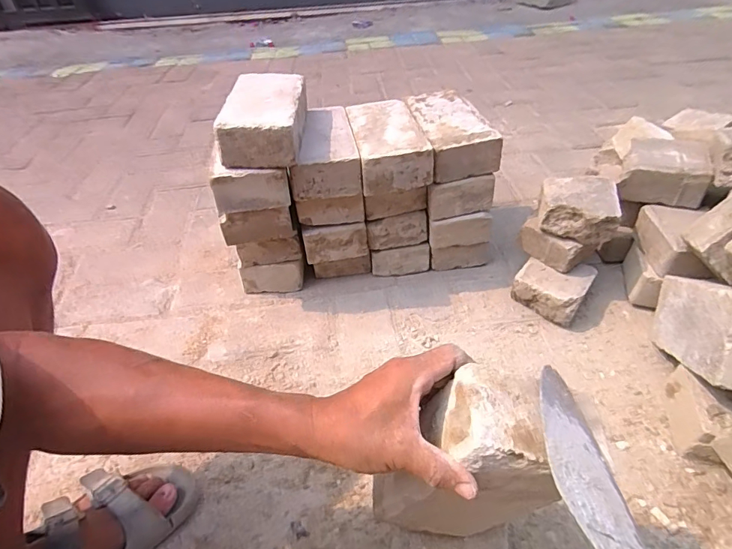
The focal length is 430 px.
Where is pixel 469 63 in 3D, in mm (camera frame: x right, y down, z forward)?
(361, -734, 1480)

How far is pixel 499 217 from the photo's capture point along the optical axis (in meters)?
0.890

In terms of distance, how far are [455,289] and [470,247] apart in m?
0.078

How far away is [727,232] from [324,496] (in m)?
0.603

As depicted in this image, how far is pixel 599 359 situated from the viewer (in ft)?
2.106

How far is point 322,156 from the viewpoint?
0.608 meters

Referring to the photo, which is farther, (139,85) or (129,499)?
(139,85)

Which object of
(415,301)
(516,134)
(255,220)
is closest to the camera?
(255,220)

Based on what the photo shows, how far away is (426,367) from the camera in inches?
11.99

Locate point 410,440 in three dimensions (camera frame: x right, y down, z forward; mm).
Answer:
(30, 112, 286)

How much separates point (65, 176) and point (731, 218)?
1.376 m

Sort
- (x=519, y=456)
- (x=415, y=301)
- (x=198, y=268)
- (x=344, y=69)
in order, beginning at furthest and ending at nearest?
1. (x=344, y=69)
2. (x=198, y=268)
3. (x=415, y=301)
4. (x=519, y=456)

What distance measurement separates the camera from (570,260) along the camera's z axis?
0.667 meters

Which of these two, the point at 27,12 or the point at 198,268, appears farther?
the point at 27,12

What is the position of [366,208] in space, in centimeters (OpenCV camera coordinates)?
(0.1, -10.6, 67.8)

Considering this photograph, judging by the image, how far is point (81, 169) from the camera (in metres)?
1.127

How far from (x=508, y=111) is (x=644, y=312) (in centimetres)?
75.0

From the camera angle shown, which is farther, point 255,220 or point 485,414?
point 255,220

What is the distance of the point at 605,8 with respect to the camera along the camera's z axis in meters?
1.841

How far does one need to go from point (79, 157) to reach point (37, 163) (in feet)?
0.334

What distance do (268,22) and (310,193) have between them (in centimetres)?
178.4

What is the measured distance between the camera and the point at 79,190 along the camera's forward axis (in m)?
1.048

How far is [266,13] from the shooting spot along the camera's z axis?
2.012 m
